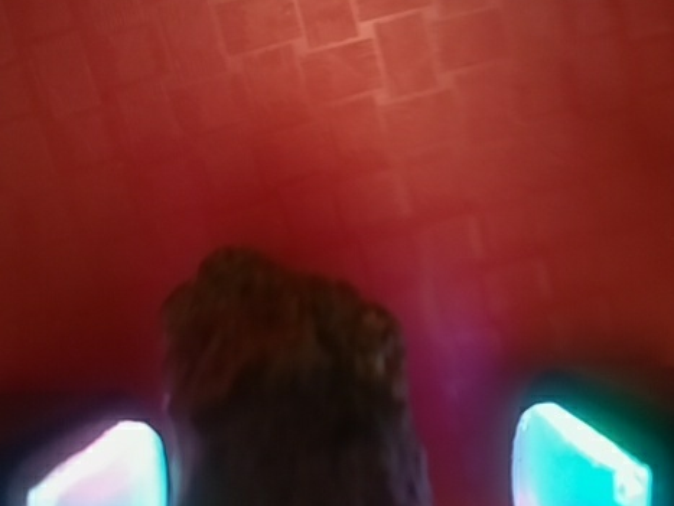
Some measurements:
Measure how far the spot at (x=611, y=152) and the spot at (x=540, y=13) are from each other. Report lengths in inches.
Just about 0.9 in.
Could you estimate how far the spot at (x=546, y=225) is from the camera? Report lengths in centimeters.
I'd say 7.2 cm.
